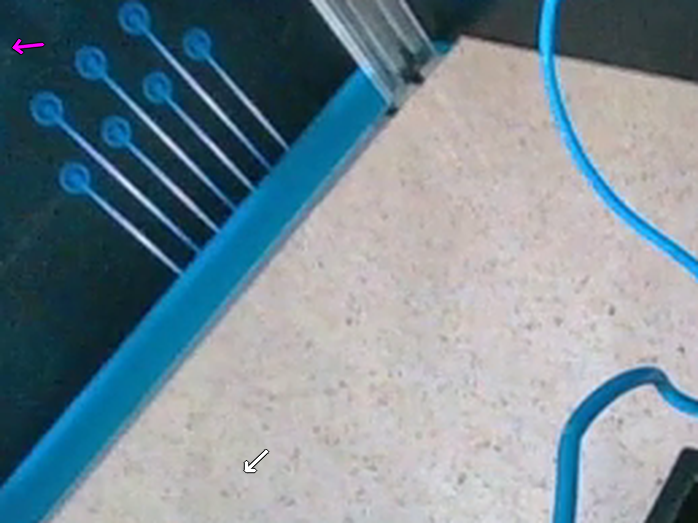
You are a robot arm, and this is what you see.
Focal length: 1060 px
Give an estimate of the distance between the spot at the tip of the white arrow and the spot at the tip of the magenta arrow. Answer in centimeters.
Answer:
26.5 cm
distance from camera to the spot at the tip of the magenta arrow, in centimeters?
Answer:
61.9 cm
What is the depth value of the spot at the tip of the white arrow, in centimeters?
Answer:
55.6 cm
